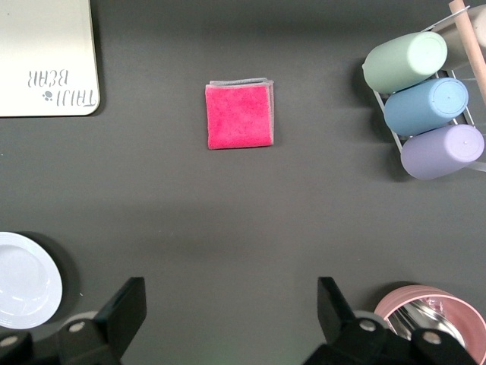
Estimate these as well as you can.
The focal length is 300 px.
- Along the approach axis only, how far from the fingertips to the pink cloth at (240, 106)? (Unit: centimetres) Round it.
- I'd say 38cm.
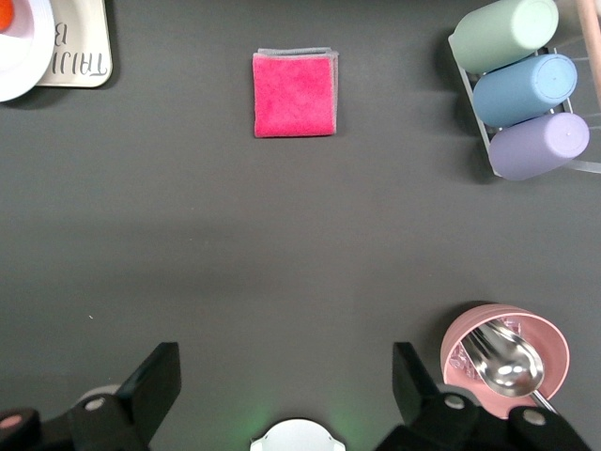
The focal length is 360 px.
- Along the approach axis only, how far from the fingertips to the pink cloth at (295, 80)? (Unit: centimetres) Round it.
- I'd say 38cm.
